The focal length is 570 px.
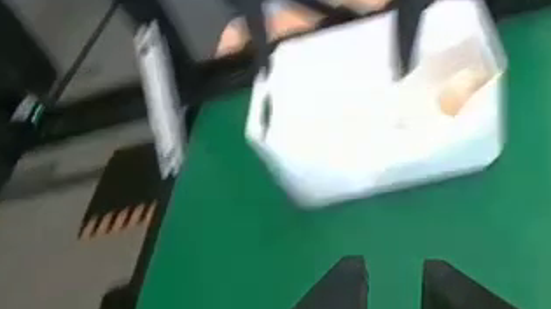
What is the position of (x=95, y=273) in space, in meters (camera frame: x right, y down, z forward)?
(-0.565, 0.379, 1.870)

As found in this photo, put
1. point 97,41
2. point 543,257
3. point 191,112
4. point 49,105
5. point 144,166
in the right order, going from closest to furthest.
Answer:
point 543,257
point 191,112
point 49,105
point 144,166
point 97,41

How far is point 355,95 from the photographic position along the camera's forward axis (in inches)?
19.40

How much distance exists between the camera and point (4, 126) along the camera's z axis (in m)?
0.74

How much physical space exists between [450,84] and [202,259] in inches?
9.73

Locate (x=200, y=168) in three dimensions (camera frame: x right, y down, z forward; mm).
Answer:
(-73, 15, 584)

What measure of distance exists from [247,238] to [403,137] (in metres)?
0.16

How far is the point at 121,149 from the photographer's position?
240.7 centimetres

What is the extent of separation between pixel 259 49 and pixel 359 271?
138 millimetres

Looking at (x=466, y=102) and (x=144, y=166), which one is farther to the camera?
(x=144, y=166)

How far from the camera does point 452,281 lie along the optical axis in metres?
0.09

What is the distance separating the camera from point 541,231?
373 millimetres

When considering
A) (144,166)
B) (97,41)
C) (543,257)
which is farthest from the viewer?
(97,41)

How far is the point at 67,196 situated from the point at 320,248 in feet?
6.63

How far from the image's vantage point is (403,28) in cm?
22.0

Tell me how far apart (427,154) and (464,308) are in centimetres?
36.3

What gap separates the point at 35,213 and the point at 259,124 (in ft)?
6.66

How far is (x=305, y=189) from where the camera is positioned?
0.46 meters

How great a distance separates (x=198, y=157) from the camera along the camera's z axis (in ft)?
1.97

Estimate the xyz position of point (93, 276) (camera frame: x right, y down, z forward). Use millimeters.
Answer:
(-567, 388, 1859)

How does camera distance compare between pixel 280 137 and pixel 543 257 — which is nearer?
pixel 543 257

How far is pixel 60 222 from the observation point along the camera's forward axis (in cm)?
216.7

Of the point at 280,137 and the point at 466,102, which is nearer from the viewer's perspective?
the point at 466,102
